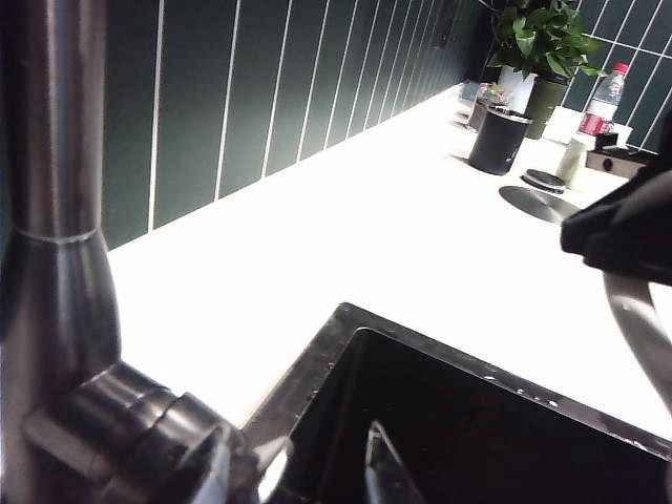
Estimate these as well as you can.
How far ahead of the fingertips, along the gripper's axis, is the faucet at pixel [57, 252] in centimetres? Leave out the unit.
6.1
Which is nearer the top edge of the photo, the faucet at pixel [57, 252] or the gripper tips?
the faucet at pixel [57, 252]
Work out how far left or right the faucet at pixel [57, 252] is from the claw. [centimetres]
left by 7.8
